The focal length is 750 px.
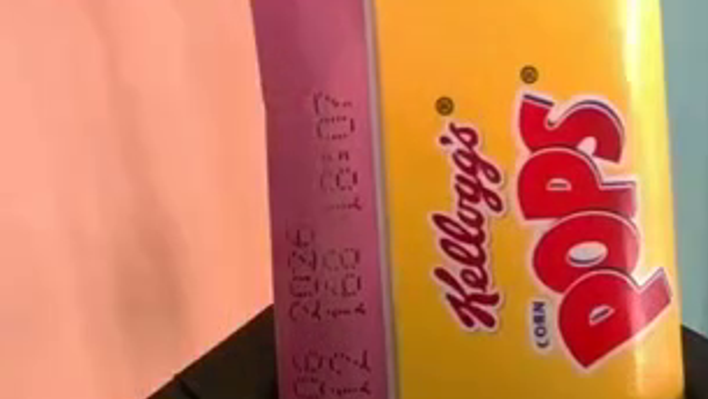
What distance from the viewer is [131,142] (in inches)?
9.20

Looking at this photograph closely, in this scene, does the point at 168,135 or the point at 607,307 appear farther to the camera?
the point at 168,135

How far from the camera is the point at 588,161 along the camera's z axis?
0.071m

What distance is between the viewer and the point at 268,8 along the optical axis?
0.241ft

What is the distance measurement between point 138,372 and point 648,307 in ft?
0.637

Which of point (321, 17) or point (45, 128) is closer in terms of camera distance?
point (321, 17)

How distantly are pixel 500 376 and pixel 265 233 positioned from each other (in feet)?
0.577

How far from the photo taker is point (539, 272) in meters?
0.070

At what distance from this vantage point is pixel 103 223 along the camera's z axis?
0.765 ft

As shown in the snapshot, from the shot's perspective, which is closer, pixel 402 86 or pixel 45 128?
pixel 402 86

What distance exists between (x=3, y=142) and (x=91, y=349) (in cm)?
6.6

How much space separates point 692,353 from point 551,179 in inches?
1.05

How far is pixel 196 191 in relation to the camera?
0.237 metres

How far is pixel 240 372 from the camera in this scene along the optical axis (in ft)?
0.263

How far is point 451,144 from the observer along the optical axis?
71 mm

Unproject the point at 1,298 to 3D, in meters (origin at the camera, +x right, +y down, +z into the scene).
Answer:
(-0.102, 0.029, 0.229)

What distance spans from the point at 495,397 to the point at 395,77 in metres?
0.031

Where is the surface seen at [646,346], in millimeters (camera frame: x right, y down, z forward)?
(28, 14, 71)

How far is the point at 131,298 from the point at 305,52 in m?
0.180

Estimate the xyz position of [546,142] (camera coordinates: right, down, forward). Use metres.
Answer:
(0.018, -0.005, 0.071)

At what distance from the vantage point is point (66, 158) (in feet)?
0.757
